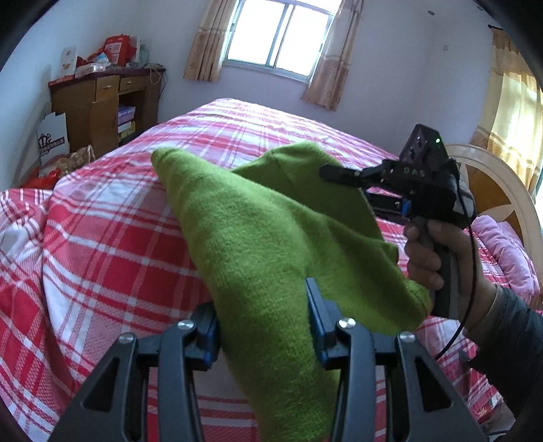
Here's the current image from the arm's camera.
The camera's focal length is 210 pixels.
Q: Has the bed near (101, 238) got more than 10 cm of space between it and the camera? Return a boolean.
A: true
Q: what's the real distance the point at (334, 92) to the bed near (101, 238)
(Unit: centimeters) Just the number.
A: 230.7
Q: Estimate the distance between the camera and the point at (272, 321). (Unit: centimeters) Just the number.
A: 8.0
Q: Can you tell me whether the point at (334, 92) or the point at (356, 351) is closer to the camera?
A: point at (356, 351)
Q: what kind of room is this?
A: a bedroom
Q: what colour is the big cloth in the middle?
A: dark green
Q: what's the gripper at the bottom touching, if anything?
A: its black fingers are holding the green cloth.
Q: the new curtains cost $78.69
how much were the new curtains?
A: the new curtains were $78.69.
